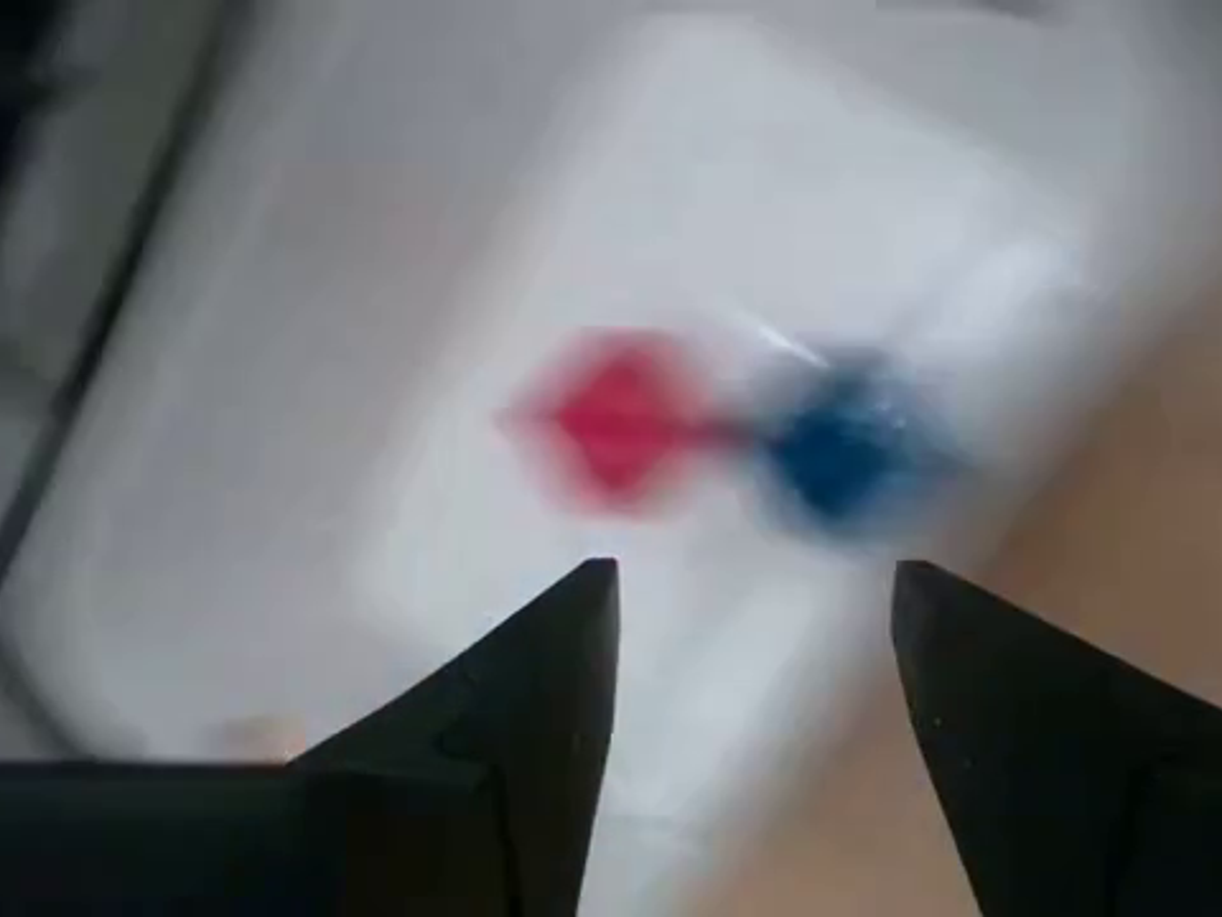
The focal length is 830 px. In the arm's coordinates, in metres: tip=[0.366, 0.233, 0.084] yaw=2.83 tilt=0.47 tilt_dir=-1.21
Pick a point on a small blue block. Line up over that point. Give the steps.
Small blue block: pixel (846, 444)
Going straight down, the gripper lands at: (840, 552)
Offset right in the image: about 0.001 m
Offset up in the image: about 0.026 m
Image right, in the arm's axes = (cos(yaw), sin(yaw)) = (cos(2.83), sin(2.83)) = (-0.952, 0.307)
Image up, in the arm's axes = (-sin(yaw), cos(yaw)) = (-0.307, -0.952)
Move = offset right * image right + offset up * image up = 0.001 * (-0.952, 0.307) + 0.026 * (-0.307, -0.952) = (-0.009, -0.024) m
Target = tip + move = (0.366, 0.233) + (-0.009, -0.024) = (0.357, 0.209) m
Length of the move = sqrt((-0.009)^2 + (-0.024)^2) = 0.026 m
Lined up already (within 0.02 m)? 0.026 >= 0.02, so no
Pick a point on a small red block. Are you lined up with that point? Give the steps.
Small red block: pixel (609, 424)
Going straight down, the gripper lands at: (840, 552)
Offset right in the image: about -0.059 m
Offset up in the image: about 0.032 m
Image right, in the arm's axes = (cos(yaw), sin(yaw)) = (cos(2.83), sin(2.83)) = (-0.952, 0.307)
Image up, in the arm's axes = (-sin(yaw), cos(yaw)) = (-0.307, -0.952)
Move = offset right * image right + offset up * image up = -0.059 * (-0.952, 0.307) + 0.032 * (-0.307, -0.952) = (0.046, -0.049) m
Target = tip + move = (0.366, 0.233) + (0.046, -0.049) = (0.412, 0.184) m
Length of the move = sqrt(0.046^2 + (-0.049)^2) = 0.067 m
Lined up (within 0.02 m)? 0.067 >= 0.02, so no
